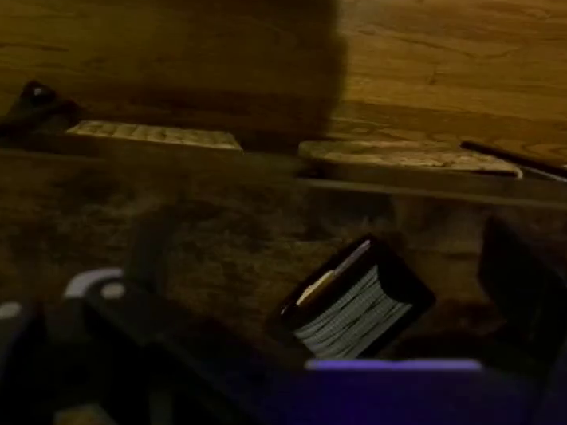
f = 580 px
Question: What depth does the camera see the wallet at (x=358, y=301) at?
Answer: 51.3 centimetres

Question: What depth does the camera see the spot at (x=428, y=60) at?
Answer: 128.9 centimetres

Question: What depth does the camera see the spot at (x=328, y=397) at?
Answer: 8.1 centimetres

Question: What depth does the camera see the spot at (x=301, y=395) at?
Answer: 8.0 centimetres

